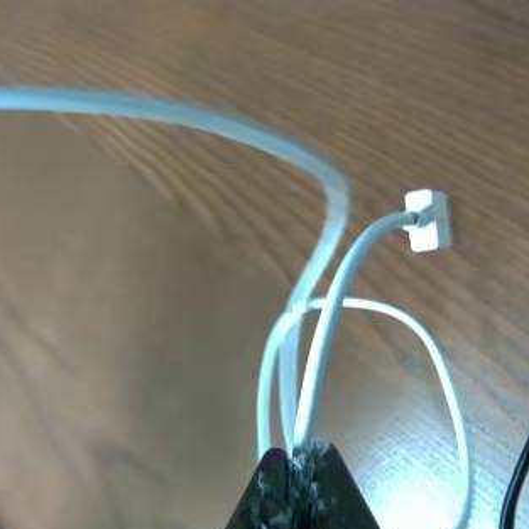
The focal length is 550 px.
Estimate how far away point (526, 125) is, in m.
0.288
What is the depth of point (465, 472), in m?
0.289
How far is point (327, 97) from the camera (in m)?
0.363
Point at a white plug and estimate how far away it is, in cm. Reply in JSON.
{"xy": [428, 201], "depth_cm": 31.1}
